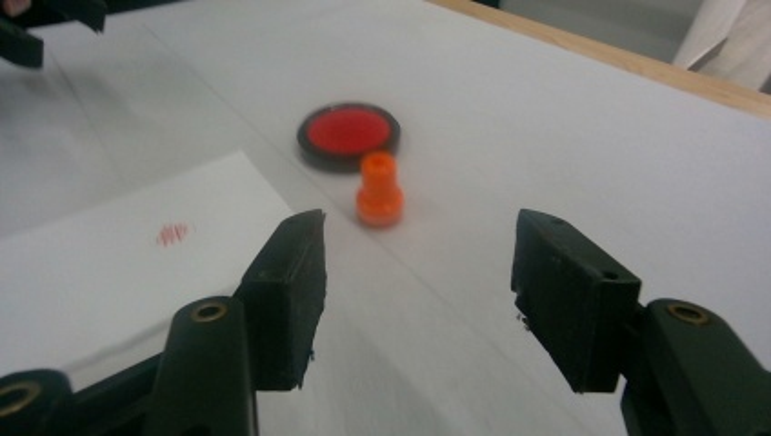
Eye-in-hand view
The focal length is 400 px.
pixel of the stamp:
column 379, row 189
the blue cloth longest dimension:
No blue cloth in view.
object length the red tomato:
Red tomato not found.
